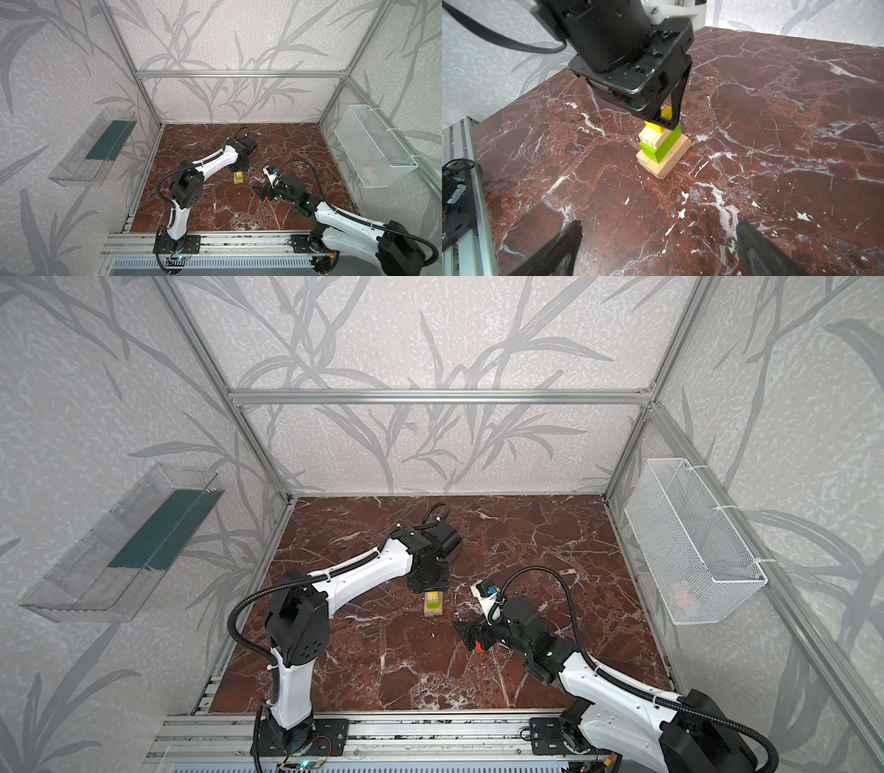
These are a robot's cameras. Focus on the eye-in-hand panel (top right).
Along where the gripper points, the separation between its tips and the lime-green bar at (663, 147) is 13.0 cm.
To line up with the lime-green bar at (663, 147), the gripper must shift right.
